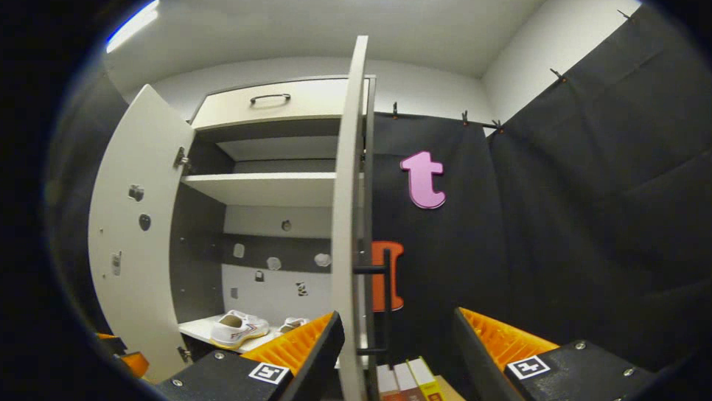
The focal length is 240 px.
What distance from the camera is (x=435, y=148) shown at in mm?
1029

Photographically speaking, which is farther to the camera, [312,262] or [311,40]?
[311,40]

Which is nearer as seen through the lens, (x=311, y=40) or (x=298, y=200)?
(x=298, y=200)

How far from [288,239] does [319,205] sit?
161mm

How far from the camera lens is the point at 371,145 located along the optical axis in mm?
498

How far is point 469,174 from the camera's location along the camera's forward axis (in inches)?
38.06

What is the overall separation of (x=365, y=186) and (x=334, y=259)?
0.988 ft

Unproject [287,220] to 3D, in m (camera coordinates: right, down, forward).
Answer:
(-0.224, 0.074, 0.746)

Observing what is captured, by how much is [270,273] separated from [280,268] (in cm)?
4.1

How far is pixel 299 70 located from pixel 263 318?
6.507 feet

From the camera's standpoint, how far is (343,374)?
0.145 m

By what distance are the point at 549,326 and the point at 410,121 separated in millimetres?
1200

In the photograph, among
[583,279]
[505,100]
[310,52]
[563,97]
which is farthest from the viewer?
[310,52]

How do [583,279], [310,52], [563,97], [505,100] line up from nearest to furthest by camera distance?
1. [583,279]
2. [563,97]
3. [505,100]
4. [310,52]

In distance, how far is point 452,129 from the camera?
107.6 centimetres

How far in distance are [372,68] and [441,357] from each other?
7.680ft

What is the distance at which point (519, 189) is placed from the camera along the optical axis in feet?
2.708

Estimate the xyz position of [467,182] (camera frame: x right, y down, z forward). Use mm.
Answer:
(489, -92, 951)

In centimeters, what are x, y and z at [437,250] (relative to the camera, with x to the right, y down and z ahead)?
(31.2, 22.2, 85.6)

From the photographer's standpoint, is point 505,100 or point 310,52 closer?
point 505,100

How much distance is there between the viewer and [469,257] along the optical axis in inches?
32.58

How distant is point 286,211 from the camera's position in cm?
75.6

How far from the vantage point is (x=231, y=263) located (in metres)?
0.703
